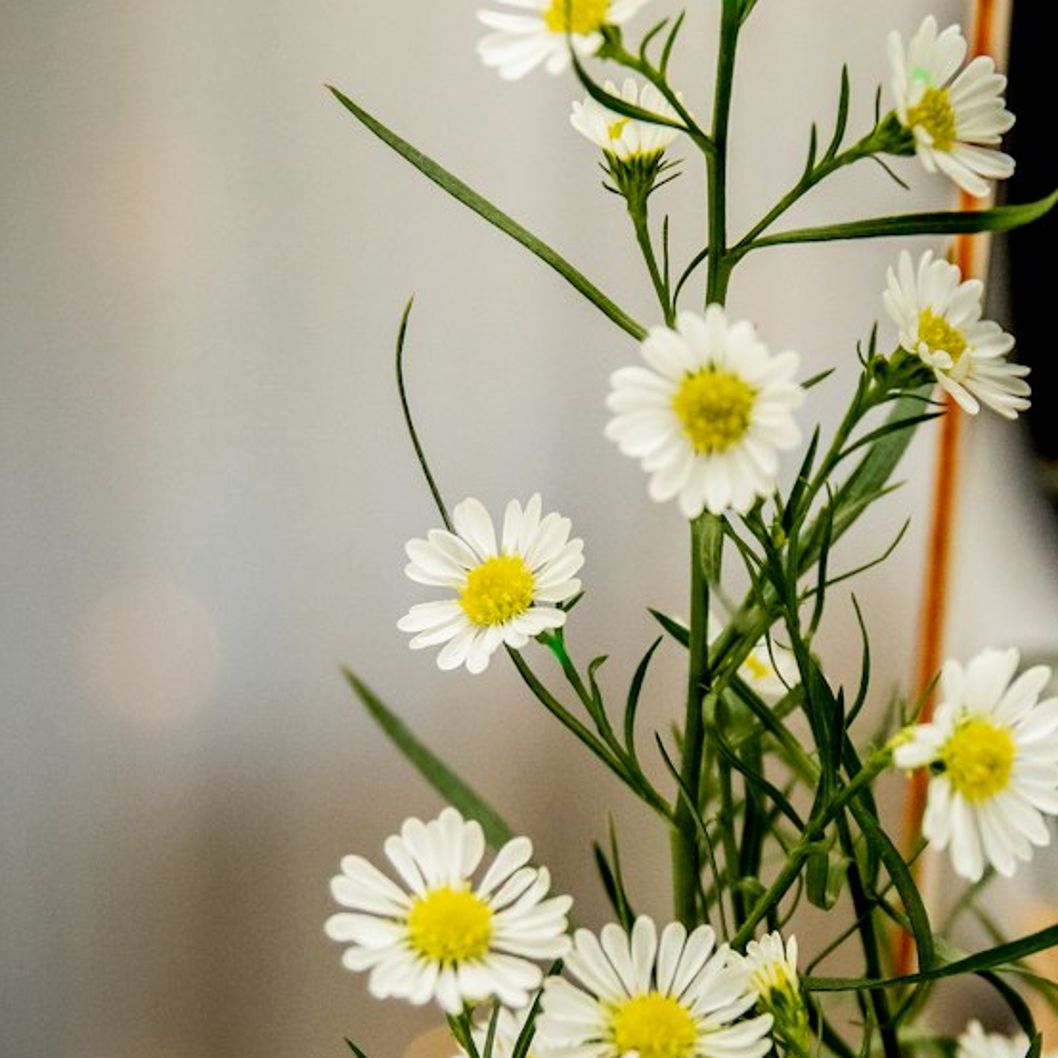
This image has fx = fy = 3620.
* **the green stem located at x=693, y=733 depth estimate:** 0.35 m
